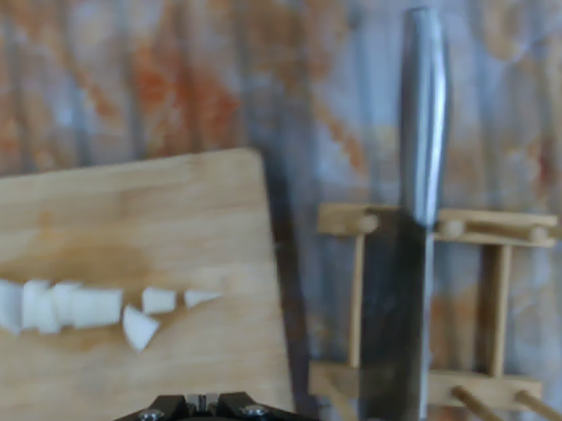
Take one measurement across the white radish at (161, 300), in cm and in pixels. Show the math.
Physical size ≈ 2.3 cm
Opposite edges: (143, 300), (176, 300)
Size in pixels = 176 - 143 = 33 px
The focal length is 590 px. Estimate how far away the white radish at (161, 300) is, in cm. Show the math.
Distance = focal length * physical size / size in pixels = 590 * 2.3 / 33 = 41.1 cm
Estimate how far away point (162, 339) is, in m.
0.414
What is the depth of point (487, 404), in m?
0.412
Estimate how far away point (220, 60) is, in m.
0.419
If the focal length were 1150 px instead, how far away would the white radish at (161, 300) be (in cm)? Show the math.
Distance = focal length * physical size / size in pixels = 1150 * 2.3 / 33 = 80.2 cm
